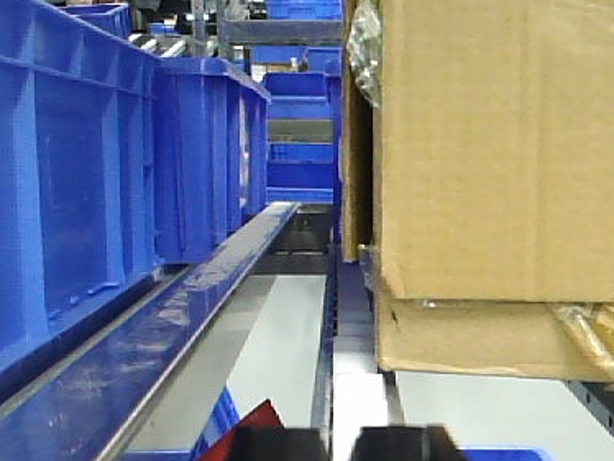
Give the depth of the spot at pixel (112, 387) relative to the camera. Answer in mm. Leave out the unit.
288

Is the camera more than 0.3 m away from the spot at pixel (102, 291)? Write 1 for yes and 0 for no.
1

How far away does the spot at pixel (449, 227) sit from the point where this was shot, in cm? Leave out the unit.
34

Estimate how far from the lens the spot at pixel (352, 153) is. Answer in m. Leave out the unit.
0.37

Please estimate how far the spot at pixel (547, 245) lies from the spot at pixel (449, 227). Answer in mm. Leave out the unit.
42

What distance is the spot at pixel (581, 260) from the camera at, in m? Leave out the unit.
0.34

